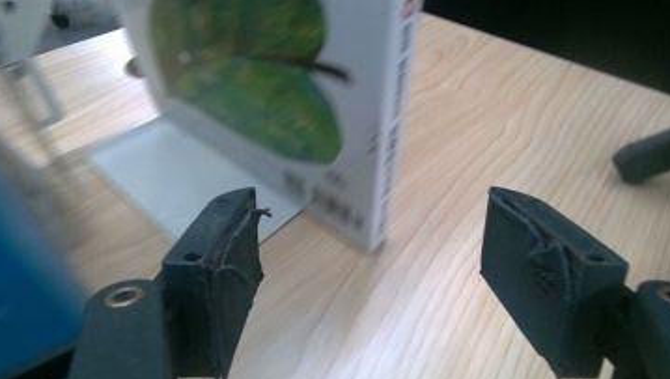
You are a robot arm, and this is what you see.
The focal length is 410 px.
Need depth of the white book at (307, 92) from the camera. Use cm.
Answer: The depth is 17.1 cm.
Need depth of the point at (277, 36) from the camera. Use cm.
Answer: The depth is 16.4 cm.
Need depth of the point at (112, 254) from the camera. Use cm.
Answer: The depth is 19.7 cm.
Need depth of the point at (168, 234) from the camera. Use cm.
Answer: The depth is 20.5 cm.
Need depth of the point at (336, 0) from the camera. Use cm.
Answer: The depth is 13.6 cm.
